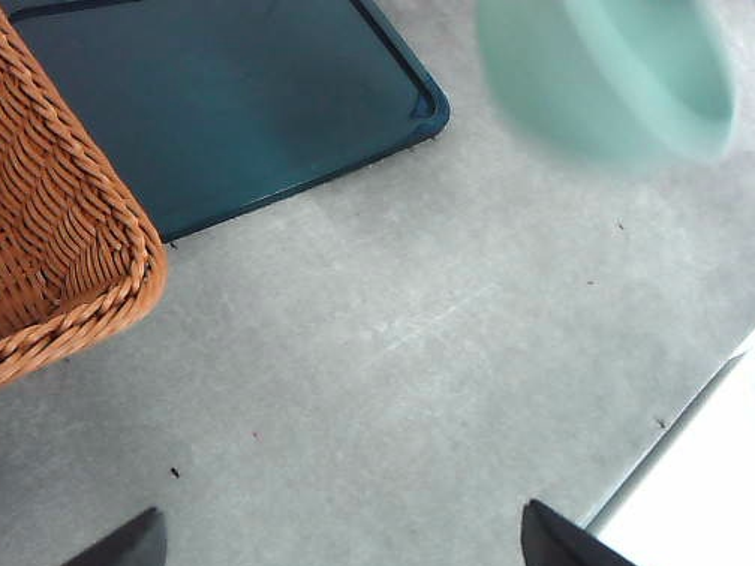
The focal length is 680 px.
Suppose a sheet of paper hides the photo's left half. Would most of the wicker basket at (47,261) be hidden?
=> Yes.
If a crop mistakenly cut the part of the wicker basket at (47,261) out of the photo, which half was removed, left or right?
=> Left.
